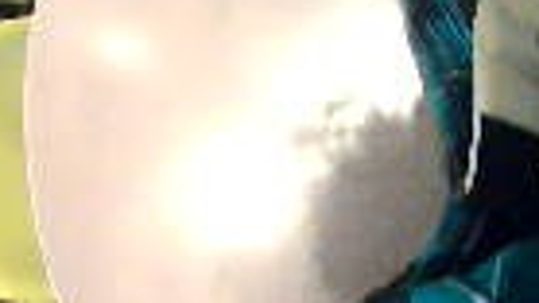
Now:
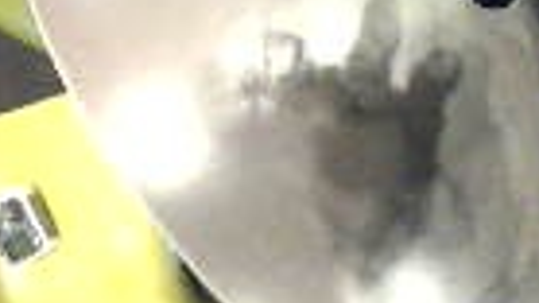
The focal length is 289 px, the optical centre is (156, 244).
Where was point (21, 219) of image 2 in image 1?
out of view
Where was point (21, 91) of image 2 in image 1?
hidden
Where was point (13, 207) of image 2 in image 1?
out of view
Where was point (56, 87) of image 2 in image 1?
hidden
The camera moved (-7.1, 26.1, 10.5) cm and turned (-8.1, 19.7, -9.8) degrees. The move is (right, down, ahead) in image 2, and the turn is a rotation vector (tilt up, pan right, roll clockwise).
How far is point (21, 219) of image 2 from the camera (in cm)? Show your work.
Match in image 1: out of view, so can't triangulate
Estimated depth: about 55.1 cm
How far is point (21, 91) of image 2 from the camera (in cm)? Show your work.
Match in image 1: hidden, so can't triangulate
Estimated depth: about 108.1 cm
